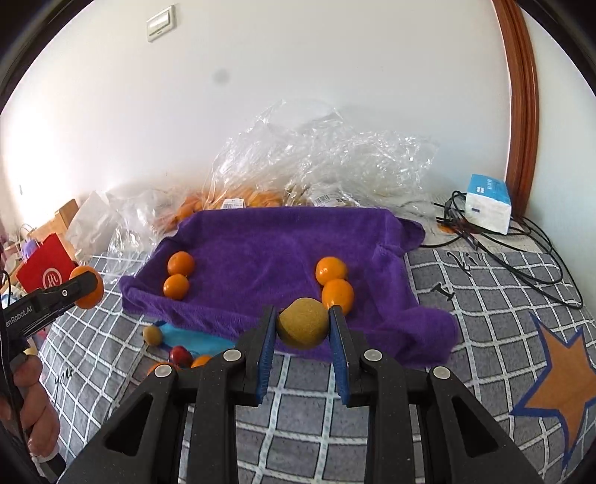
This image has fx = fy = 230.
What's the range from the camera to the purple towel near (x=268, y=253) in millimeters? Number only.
315
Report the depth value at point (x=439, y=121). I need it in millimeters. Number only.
348
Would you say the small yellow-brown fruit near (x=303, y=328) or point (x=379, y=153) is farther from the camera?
point (x=379, y=153)
